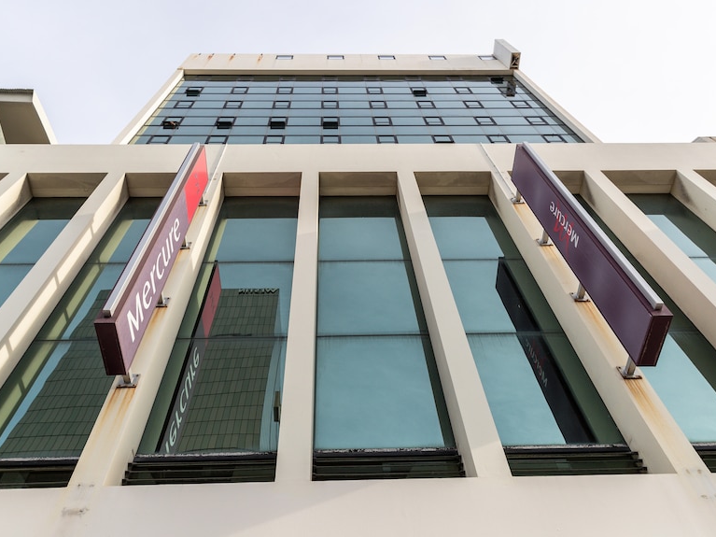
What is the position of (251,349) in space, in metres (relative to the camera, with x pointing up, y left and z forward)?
(-1.21, 1.59, 7.85)

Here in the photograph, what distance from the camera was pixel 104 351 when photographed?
18.6ft

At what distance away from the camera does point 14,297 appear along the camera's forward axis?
767 centimetres

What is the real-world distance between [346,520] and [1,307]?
591cm

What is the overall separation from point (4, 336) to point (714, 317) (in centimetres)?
1000

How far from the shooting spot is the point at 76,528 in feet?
15.9

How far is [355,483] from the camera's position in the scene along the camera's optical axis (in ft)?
17.3

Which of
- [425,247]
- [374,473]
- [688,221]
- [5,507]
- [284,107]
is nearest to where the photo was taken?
[5,507]

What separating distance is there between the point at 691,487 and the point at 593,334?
2.30 meters

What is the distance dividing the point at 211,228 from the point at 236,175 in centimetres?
162

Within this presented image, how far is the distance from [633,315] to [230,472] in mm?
5025

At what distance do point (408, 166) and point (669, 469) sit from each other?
776 centimetres

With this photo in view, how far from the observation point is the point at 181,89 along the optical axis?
23718 mm

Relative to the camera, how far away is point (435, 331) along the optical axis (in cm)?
757

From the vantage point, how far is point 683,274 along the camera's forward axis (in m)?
8.42

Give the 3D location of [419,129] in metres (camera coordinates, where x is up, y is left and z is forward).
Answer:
(5.19, -2.30, 19.66)

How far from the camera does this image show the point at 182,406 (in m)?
6.90

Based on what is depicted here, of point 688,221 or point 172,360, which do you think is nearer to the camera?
point 172,360

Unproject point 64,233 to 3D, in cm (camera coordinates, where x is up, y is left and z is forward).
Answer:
(61, 513, 916)

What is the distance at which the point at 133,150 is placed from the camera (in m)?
11.8

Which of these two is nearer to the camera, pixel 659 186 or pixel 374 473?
pixel 374 473

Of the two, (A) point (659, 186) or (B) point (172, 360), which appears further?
(A) point (659, 186)

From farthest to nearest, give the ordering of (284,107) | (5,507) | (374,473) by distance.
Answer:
(284,107), (374,473), (5,507)
